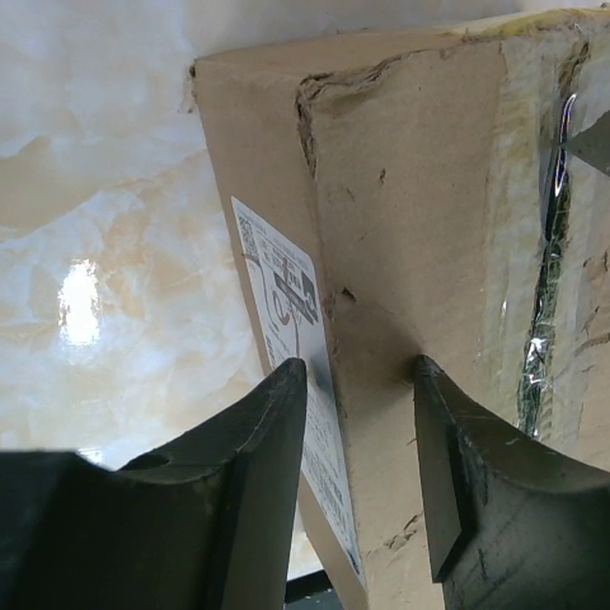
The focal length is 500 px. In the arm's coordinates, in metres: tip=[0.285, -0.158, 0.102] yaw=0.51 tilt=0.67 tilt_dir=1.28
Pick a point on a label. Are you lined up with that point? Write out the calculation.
Label: pixel (281, 270)
Where the gripper would land, going straight down: (357, 369)
Error right in the picture ≈ -0.017 m
Error up in the picture ≈ 0.030 m
Picture right, in the arm's axes = (cos(yaw), sin(yaw)) = (cos(0.51), sin(0.51)) = (0.873, 0.488)
Picture up, in the arm's axes = (-sin(yaw), cos(yaw)) = (-0.488, 0.873)
Move = error right × picture right + error up × picture up = -0.017 × (0.873, 0.488) + 0.030 × (-0.488, 0.873) = (-0.029, 0.018) m
Target = tip + move = (0.285, -0.158) + (-0.029, 0.018) = (0.256, -0.140) m
Distance to move = √((-0.029)² + 0.018²) = 0.034 m
Lined up (within 0.02 m)? 0.034 ≥ 0.02, so no
